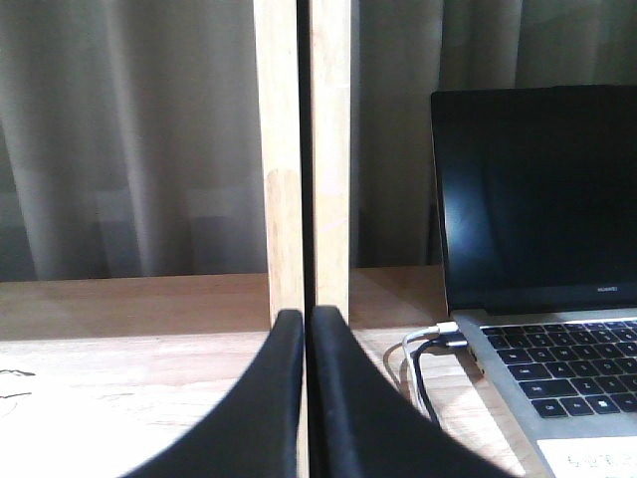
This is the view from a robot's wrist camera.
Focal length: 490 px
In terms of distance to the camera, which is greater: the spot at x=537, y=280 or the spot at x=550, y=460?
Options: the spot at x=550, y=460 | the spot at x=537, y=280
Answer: the spot at x=537, y=280
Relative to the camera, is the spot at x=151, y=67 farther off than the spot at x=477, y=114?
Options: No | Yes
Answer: Yes
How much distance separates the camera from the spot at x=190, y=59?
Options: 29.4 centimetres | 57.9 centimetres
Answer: 57.9 centimetres
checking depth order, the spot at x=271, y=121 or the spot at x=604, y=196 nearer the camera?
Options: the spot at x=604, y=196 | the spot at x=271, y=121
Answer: the spot at x=271, y=121
